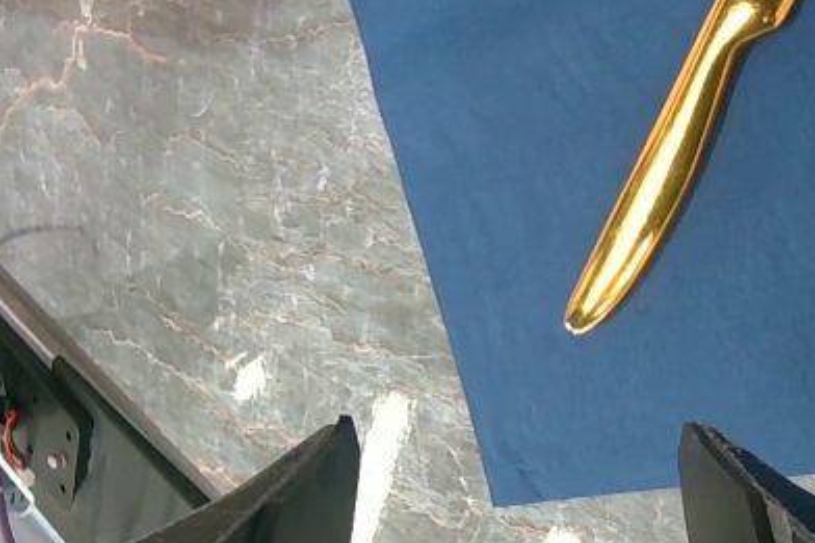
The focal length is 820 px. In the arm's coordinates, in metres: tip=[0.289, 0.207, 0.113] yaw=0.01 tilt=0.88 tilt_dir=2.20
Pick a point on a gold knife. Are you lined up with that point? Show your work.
Gold knife: pixel (710, 80)
Spot straight below the gripper: (725, 348)
Offset right in the picture ≈ -0.004 m
Offset up in the picture ≈ 0.073 m
Picture right, in the arm's axes = (cos(yaw), sin(yaw)) = (cos(0.01), sin(0.01)) = (1.000, 0.010)
Picture up, in the arm's axes = (-sin(yaw), cos(yaw)) = (-0.010, 1.000)
Move = offset right × picture right + offset up × picture up = -0.004 × (1.000, 0.010) + 0.073 × (-0.010, 1.000) = (-0.005, 0.073) m
Target = tip + move = (0.289, 0.207) + (-0.005, 0.073) = (0.284, 0.280) m
Length of the move = √((-0.005)² + 0.073²) = 0.073 m
Lined up (within 0.02 m)? 0.073 ≥ 0.02, so no
